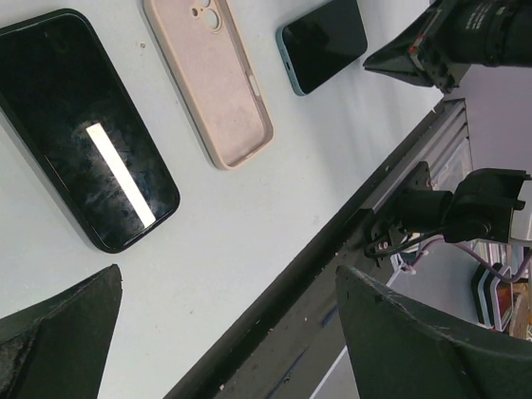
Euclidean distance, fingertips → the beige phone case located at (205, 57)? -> Approximately 0.228 m.
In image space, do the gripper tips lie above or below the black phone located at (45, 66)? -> Below.
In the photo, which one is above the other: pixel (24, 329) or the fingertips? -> The fingertips.
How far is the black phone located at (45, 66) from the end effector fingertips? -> Approximately 0.178 m.
